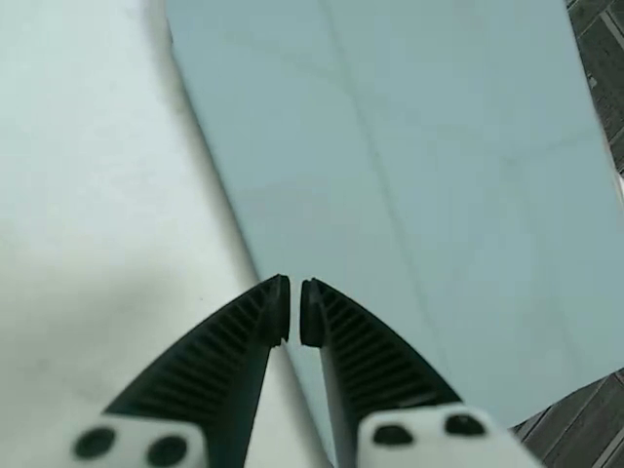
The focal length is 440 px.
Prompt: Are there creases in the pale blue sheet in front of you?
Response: Yes, faint creases

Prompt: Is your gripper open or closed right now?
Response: Nearly closed

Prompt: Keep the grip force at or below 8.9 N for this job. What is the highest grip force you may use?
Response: 8.9 N

Prompt: Which one's further back, the spot located at <605, 76> or the point at <74, 343>?
Response: the spot located at <605, 76>

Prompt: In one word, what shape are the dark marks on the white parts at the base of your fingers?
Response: Round

